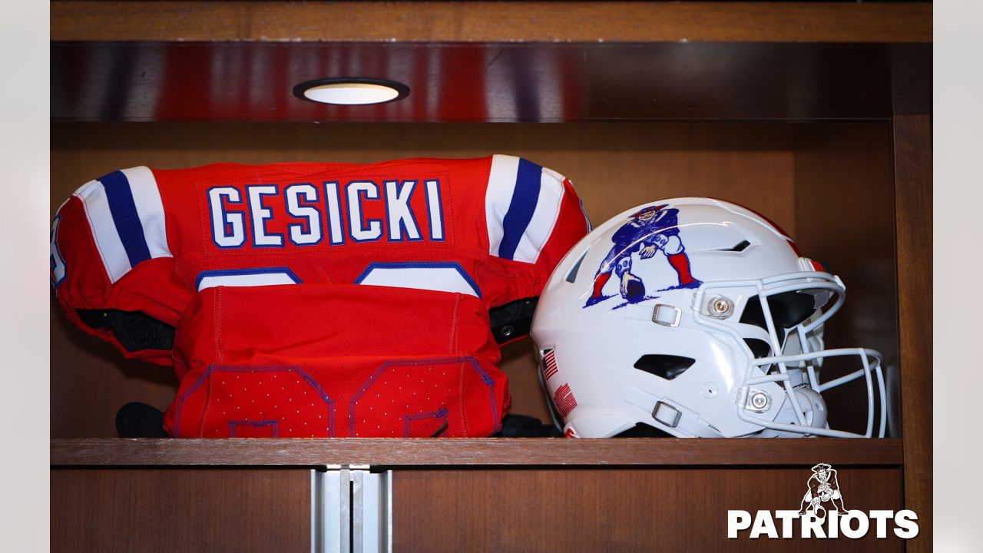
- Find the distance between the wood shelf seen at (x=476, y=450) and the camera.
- About 1.20 meters.
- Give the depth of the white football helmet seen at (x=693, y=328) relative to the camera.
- About 1.30 meters.
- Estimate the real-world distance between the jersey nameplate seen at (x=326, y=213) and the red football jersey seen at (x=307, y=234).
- About 0.03 meters.
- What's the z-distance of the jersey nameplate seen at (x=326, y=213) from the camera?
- About 1.30 meters.
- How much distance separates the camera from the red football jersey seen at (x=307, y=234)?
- About 1.30 meters.
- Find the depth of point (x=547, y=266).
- About 1.38 meters.
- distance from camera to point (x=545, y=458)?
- About 1.20 meters.
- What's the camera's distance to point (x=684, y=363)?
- About 1.32 meters.
